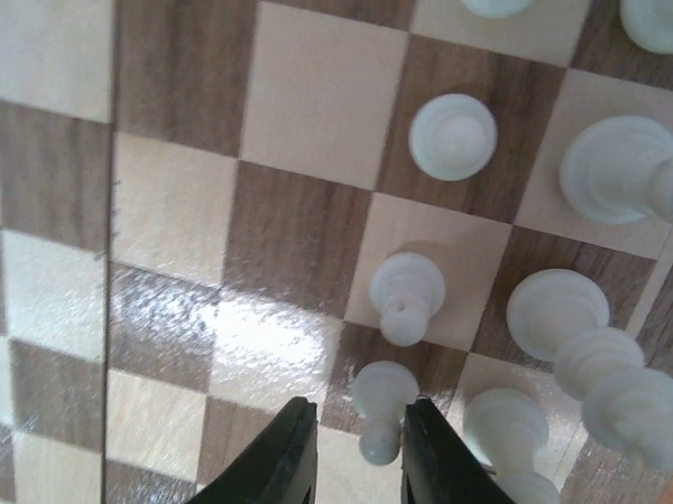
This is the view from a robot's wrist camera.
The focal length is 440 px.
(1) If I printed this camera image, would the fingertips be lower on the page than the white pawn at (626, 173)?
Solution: yes
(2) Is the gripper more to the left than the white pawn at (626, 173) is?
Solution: yes
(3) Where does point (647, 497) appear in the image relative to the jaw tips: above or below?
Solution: below
